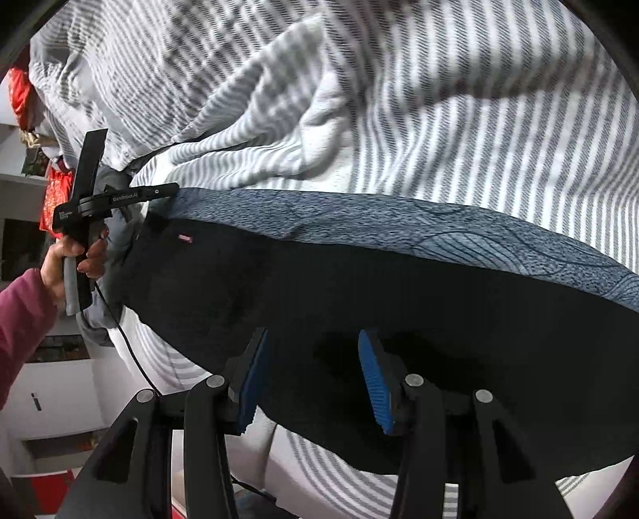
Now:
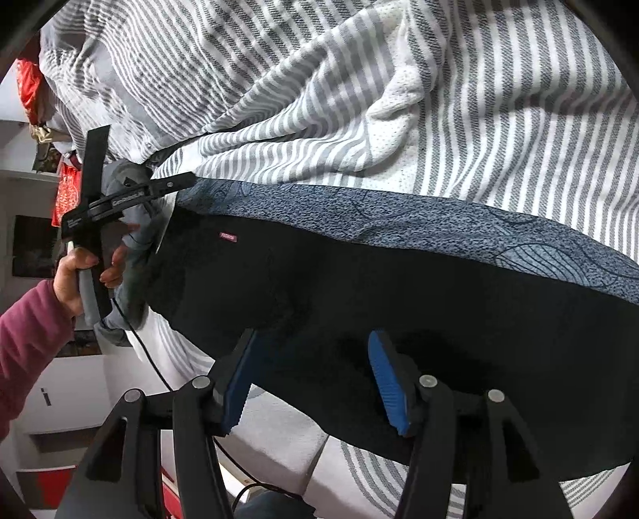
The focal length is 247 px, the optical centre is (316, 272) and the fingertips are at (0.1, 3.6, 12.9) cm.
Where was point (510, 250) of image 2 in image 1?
[427, 240]
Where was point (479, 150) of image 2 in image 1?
[407, 145]
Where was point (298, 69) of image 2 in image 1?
[242, 85]
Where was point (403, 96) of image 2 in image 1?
[327, 102]
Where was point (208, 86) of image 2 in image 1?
[171, 102]
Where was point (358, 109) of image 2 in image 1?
[299, 117]
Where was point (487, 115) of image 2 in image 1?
[411, 109]
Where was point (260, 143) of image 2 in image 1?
[218, 152]
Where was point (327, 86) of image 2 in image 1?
[267, 98]
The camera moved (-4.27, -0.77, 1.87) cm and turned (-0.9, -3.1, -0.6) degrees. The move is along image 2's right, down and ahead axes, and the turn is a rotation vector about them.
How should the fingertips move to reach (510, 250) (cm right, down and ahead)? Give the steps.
In image 1: (427, 240)
Lens distortion: too large to triangulate
Estimated depth ≈ 12.8 cm
Right of the camera ≈ 13.0 cm
Down from the camera ≈ -1.5 cm
Offset = (right, down, depth) − fingertips = (13.0, -1.5, 12.8) − (0.1, 3.6, 12.9) = (12.9, -5.1, -0.1) cm
Is that point where the fingertips would close? no
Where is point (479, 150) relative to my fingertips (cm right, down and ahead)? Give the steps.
In image 1: (407, 145)
Lens distortion: too large to triangulate
Estimated depth ≈ 13.5 cm
Right of the camera ≈ 11.9 cm
Down from the camera ≈ -9.0 cm
Offset = (right, down, depth) − fingertips = (11.9, -9.0, 13.5) − (0.1, 3.6, 12.9) = (11.8, -12.6, 0.6) cm
Is that point where the fingertips would close? no
